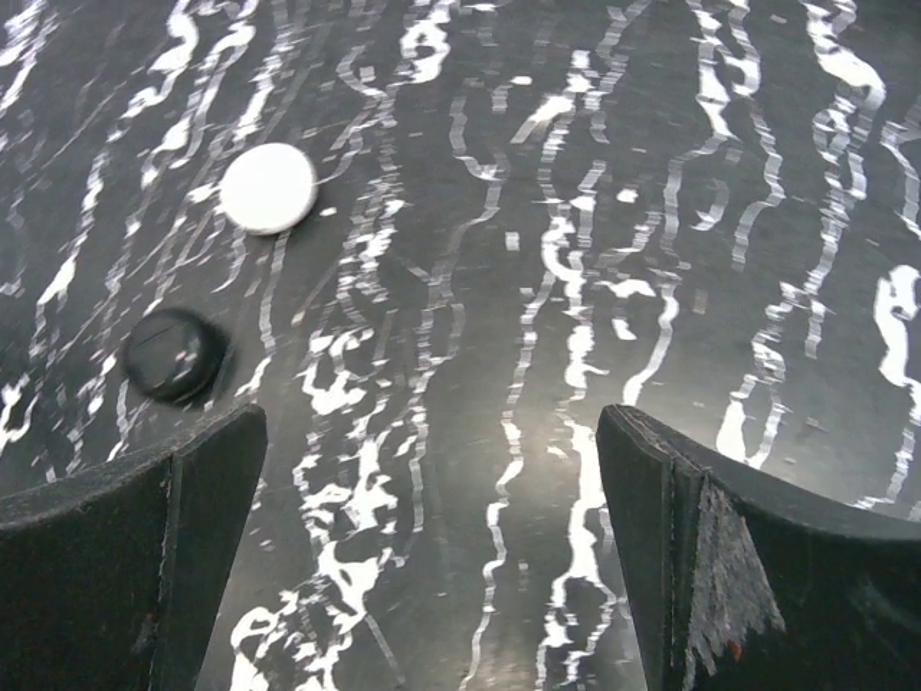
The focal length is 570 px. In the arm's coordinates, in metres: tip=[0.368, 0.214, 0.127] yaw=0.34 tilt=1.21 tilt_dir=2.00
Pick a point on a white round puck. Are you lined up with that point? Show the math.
White round puck: pixel (269, 183)
Spot straight below the gripper: (495, 464)
Gap right in the picture ≈ -0.111 m
Gap up in the picture ≈ 0.145 m
Picture right, in the arm's axes = (cos(yaw), sin(yaw)) = (cos(0.34), sin(0.34)) = (0.943, 0.333)
Picture up, in the arm's axes = (-sin(yaw), cos(yaw)) = (-0.333, 0.943)
Move = gap right · picture right + gap up · picture up = -0.111 · (0.943, 0.333) + 0.145 · (-0.333, 0.943) = (-0.153, 0.100) m
New position = tip + move = (0.368, 0.214) + (-0.153, 0.100) = (0.215, 0.314) m
Distance to move = √((-0.153)² + 0.100²) = 0.183 m
Lined up (within 0.02 m)? 0.183 ≥ 0.02, so no
